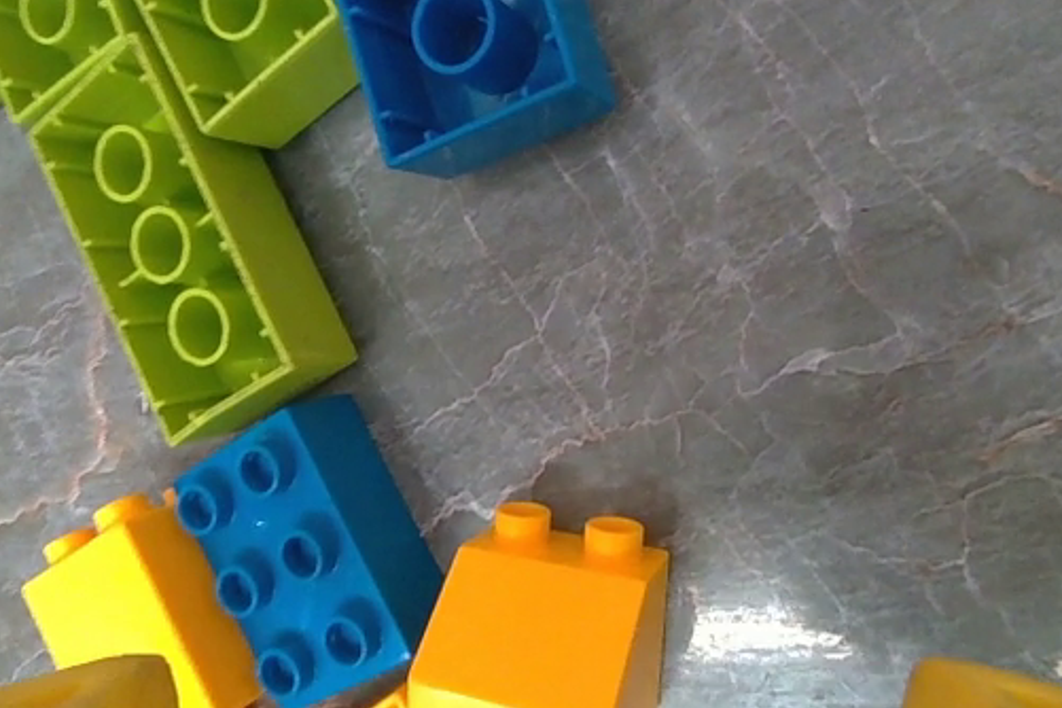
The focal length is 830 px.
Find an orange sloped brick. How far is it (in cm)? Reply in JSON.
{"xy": [543, 660], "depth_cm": 11.9}
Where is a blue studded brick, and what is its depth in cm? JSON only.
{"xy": [299, 543], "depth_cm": 14.2}
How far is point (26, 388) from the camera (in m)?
0.191
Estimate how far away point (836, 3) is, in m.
0.118
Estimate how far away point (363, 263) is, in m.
0.153
